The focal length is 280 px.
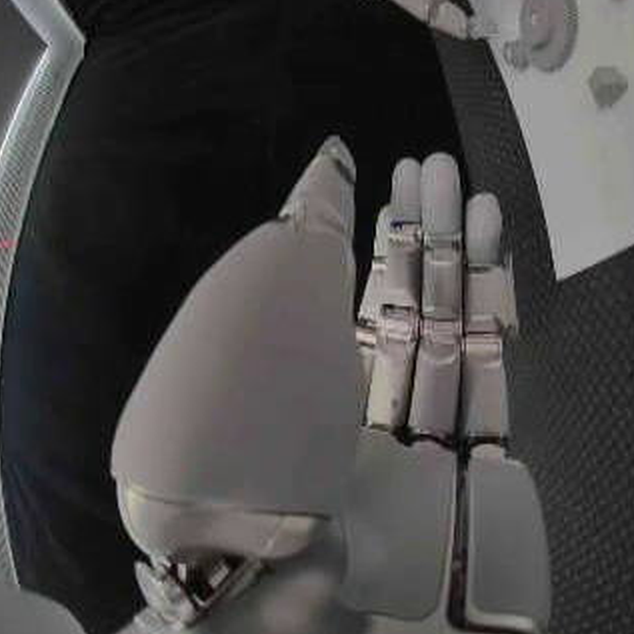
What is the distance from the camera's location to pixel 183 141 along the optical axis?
27.95 inches

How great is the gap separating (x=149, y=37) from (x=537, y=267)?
5.060 ft

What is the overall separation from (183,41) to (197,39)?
79mm

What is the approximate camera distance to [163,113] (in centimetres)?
74.7

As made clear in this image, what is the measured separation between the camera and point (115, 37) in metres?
0.887

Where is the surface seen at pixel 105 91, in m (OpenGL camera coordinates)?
(-0.971, 0.776, -0.816)

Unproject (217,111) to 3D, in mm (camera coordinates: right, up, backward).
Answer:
(-316, 507, -711)

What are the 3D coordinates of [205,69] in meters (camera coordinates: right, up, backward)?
(-0.407, 0.698, -0.752)

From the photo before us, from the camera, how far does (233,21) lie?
2.509 ft

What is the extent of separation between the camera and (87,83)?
33.53 inches

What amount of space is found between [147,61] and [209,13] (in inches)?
12.66

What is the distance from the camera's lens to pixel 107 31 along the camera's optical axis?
0.866 meters

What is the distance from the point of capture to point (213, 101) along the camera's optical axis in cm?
72.2

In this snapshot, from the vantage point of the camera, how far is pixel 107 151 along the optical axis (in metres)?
0.744

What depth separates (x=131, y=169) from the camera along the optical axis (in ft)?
2.345
